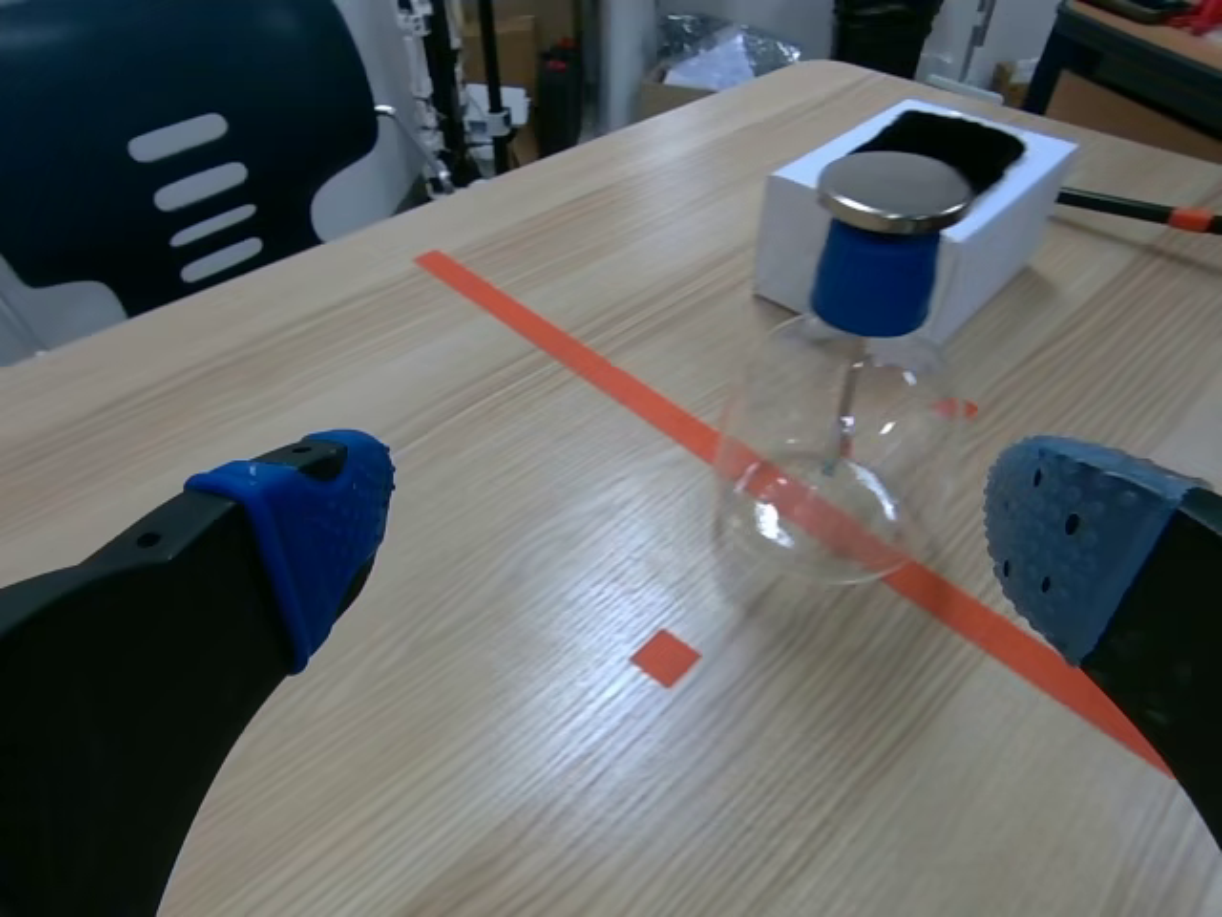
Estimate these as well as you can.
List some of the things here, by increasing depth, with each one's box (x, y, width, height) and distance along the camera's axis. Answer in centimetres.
white box: [754, 99, 323, 245], 39.0 cm
black office chair: [0, 0, 418, 315], 75.1 cm
cardboard box: [464, 15, 76, 82], 189.9 cm
cardboard box: [991, 61, 40, 48], 190.4 cm
cardboard box: [636, 67, 78, 55], 193.5 cm
clear plastic bag: [659, 13, 143, 77], 194.0 cm

